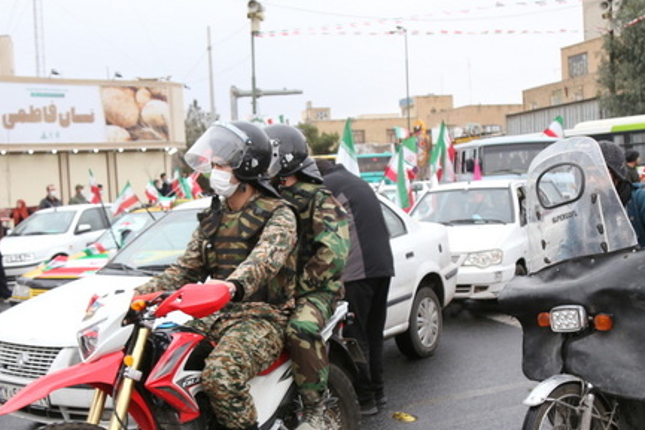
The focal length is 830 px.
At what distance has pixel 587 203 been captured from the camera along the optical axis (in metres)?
4.26

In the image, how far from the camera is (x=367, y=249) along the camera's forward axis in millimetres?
5831

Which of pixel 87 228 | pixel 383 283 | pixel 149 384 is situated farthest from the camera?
pixel 87 228

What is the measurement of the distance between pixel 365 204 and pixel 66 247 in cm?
1049

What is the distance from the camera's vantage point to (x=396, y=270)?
24.3 feet

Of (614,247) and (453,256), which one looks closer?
(614,247)

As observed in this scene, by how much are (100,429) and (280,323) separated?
1.01 metres

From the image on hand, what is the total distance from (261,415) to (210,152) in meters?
1.25

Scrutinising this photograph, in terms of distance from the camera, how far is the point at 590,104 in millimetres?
45650

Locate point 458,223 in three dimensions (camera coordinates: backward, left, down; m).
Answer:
(-11.21, -1.78, 0.12)

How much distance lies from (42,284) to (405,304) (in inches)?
144

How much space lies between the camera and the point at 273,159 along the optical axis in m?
4.04

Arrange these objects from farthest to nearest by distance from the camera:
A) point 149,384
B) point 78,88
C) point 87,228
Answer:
point 78,88
point 87,228
point 149,384

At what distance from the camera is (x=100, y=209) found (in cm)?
1665

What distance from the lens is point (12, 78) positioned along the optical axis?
1524 inches

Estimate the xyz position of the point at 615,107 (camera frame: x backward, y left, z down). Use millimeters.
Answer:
(-35779, -12059, -4411)

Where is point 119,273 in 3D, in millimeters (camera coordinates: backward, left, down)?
(-6235, 1561, 447)

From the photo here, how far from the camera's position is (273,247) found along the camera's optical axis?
3675 mm

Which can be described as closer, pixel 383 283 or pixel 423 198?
pixel 383 283

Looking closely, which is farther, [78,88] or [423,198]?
[78,88]

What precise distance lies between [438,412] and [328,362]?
6.65ft

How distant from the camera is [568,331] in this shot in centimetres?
407

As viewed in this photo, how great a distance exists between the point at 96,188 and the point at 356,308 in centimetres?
1469
